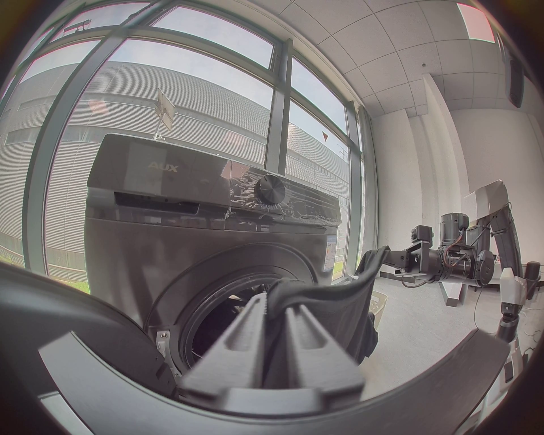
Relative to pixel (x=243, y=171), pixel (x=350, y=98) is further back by 165 centimeters.
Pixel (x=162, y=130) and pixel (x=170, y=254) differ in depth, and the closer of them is pixel (x=170, y=254).
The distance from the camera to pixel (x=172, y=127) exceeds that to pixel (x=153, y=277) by 52 centimeters.
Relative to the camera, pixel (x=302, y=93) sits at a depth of 132 centimeters.
